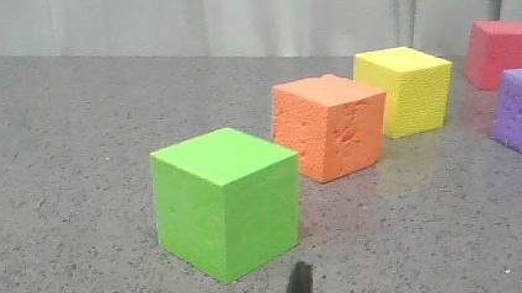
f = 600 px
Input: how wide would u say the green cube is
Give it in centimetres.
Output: ~8 centimetres
